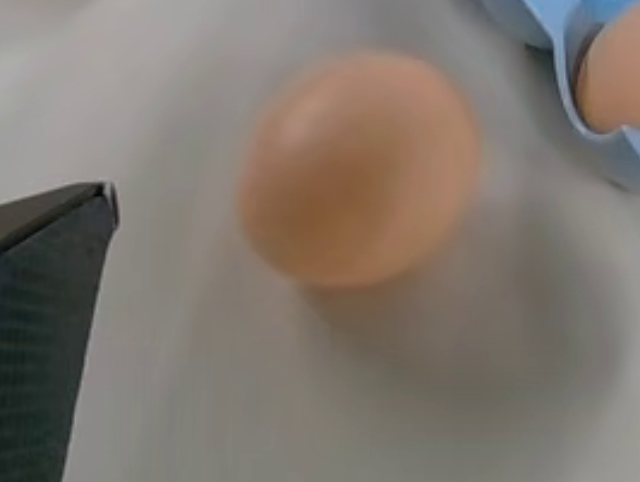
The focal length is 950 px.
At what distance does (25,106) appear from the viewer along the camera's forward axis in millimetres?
213

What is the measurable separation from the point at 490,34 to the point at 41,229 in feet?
0.567

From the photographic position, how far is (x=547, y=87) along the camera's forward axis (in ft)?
0.738

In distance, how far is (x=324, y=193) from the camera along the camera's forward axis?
0.518 ft

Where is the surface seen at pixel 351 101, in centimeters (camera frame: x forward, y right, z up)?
(16.0, 0.5, 2.4)

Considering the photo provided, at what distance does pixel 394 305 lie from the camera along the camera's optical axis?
0.178 meters

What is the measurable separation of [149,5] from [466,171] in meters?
0.106

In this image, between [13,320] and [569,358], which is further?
[569,358]

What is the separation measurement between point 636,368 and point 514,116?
0.071 metres

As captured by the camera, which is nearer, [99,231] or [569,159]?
[99,231]

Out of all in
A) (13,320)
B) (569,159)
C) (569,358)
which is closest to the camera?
(13,320)

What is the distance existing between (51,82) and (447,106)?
0.323 feet

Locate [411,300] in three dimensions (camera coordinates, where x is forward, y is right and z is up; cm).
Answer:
(17.9, 1.7, -1.1)

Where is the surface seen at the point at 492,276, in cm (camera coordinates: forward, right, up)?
(18.3, 3.3, -0.7)

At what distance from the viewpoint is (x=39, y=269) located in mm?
84

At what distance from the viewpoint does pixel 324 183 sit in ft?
0.517

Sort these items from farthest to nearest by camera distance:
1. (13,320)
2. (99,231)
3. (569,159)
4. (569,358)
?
(569,159) > (569,358) > (99,231) > (13,320)

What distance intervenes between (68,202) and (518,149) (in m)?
0.135

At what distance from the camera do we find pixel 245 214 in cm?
16.7

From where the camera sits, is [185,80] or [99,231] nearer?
[99,231]

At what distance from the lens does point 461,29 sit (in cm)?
23.7

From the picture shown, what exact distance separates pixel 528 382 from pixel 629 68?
65 millimetres

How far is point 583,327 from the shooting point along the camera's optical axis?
176mm
